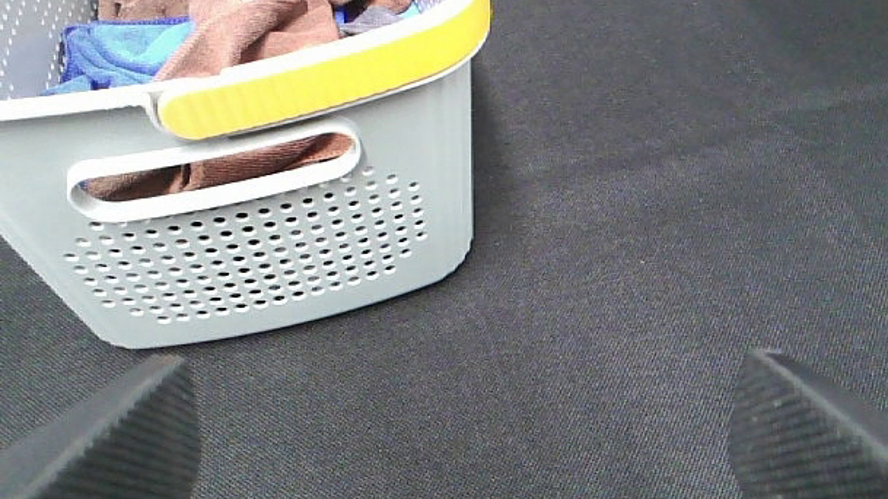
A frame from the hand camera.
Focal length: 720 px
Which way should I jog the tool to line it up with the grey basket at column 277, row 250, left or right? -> left
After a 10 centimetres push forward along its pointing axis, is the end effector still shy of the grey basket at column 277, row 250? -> yep
